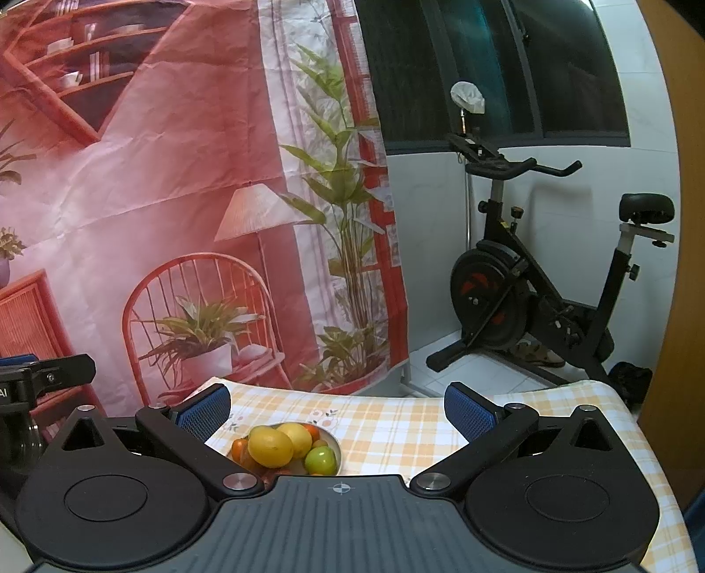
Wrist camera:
Q: Along the viewing direction, how far away is the spot at [505, 215]? Reply in plain English.
A: The spot at [505, 215] sits 125.9 cm from the camera.
Q: Could you estimate how far the table at pixel [396, 423] is from the camera? Reply in plain English.
A: Seen from the camera, the table at pixel [396, 423] lies at a depth of 54.4 cm.
Q: What depth does the camera see the green apple at pixel [321, 459] at? Reply in plain English.
A: The z-distance from the camera to the green apple at pixel [321, 459] is 43.7 cm.
Q: Please estimate how far the spot at [481, 116] lies from the green apple at pixel [321, 459]. Reply in plain English.
A: The distance separating the spot at [481, 116] and the green apple at pixel [321, 459] is roughly 184.1 cm.
